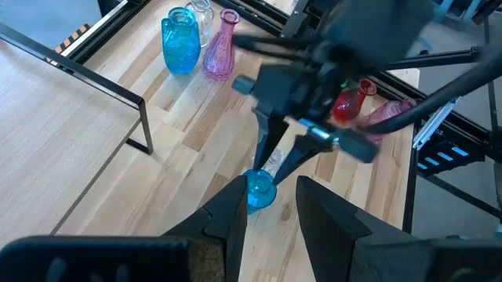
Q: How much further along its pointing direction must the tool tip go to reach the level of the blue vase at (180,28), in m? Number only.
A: 0.387
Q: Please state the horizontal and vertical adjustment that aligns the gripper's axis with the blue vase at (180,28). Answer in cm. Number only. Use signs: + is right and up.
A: -13.7, 9.3
